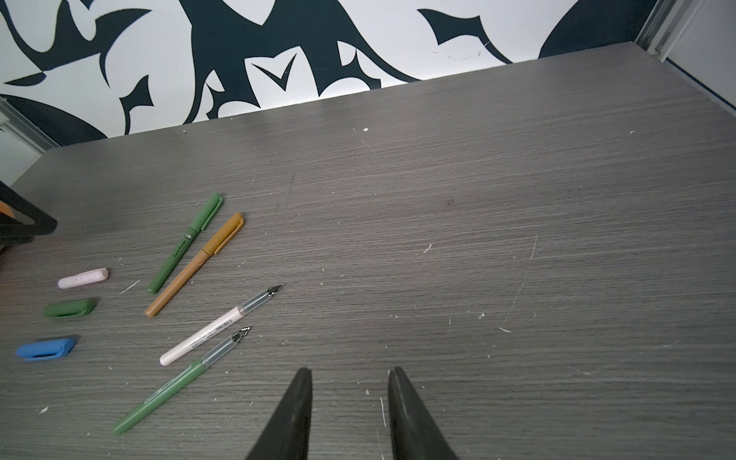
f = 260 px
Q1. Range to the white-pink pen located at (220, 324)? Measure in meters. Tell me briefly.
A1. Relative to the camera, the white-pink pen located at (220, 324) sits at a depth of 0.245m.

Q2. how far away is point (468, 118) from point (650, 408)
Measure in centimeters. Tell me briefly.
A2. The real-world distance between point (650, 408) and point (468, 118) is approximately 31.9cm.

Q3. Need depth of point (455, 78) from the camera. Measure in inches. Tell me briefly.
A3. From where the picture was taken, point (455, 78) is about 16.5in away.

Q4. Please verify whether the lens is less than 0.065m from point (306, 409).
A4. no

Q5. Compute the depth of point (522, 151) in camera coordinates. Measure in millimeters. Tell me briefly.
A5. Point (522, 151) appears at a camera distance of 304mm.

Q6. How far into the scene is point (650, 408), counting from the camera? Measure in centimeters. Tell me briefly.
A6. Along the camera's viewing axis, point (650, 408) is 16.2cm out.

